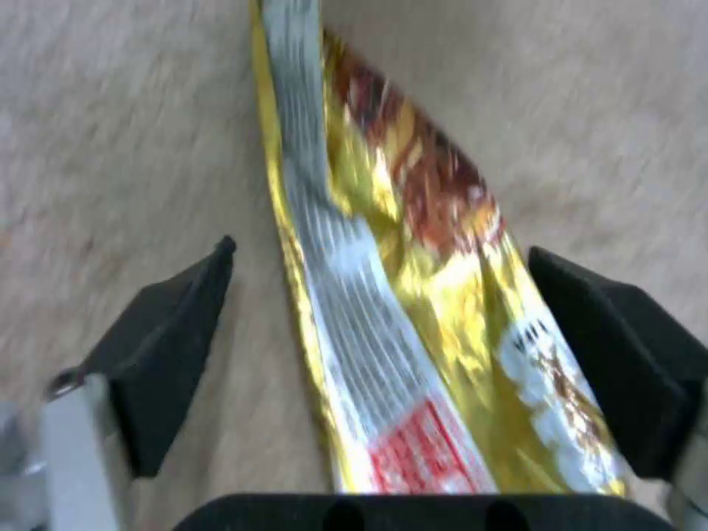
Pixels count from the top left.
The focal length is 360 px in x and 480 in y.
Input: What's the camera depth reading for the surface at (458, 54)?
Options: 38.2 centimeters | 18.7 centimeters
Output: 18.7 centimeters
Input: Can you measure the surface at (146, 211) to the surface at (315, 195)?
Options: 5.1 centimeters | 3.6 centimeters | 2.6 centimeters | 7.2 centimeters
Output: 7.2 centimeters
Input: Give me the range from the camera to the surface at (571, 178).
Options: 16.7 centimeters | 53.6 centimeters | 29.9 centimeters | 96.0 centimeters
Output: 16.7 centimeters
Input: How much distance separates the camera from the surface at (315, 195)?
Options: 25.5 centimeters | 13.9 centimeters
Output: 13.9 centimeters
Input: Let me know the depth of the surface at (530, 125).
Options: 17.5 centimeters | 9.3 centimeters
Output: 17.5 centimeters
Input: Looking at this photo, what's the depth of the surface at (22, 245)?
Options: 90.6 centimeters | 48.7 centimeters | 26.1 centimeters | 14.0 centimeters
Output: 14.0 centimeters
